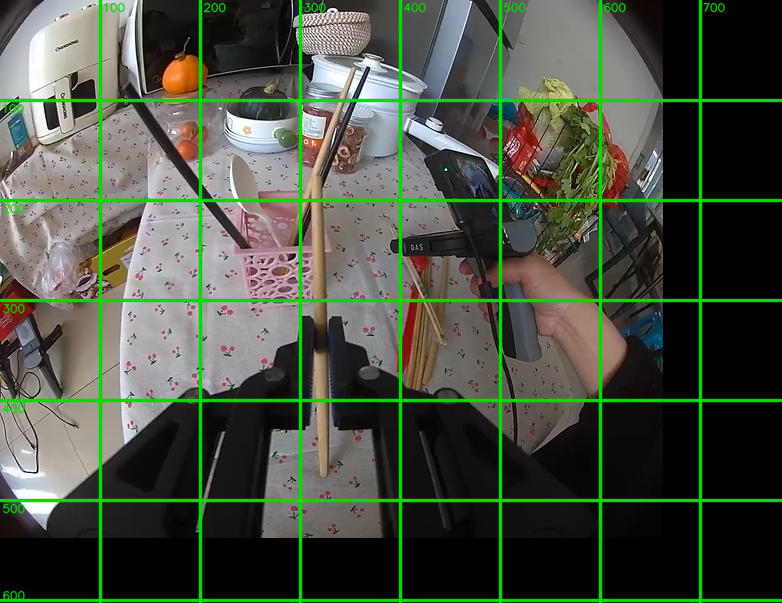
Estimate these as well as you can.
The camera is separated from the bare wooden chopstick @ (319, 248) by 13.9 centimeters.
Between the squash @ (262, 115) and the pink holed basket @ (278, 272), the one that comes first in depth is the pink holed basket.
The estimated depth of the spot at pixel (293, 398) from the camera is 6.7 centimeters.
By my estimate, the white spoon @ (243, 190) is 20.5 centimeters from the camera.
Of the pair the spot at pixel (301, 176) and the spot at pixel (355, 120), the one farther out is the spot at pixel (301, 176).
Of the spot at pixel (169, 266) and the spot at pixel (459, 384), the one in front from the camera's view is the spot at pixel (459, 384).
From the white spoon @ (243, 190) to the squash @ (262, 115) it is 27.3 centimeters.
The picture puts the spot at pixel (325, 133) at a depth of 38.3 centimeters.
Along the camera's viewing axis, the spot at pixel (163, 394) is 18.8 centimeters out.
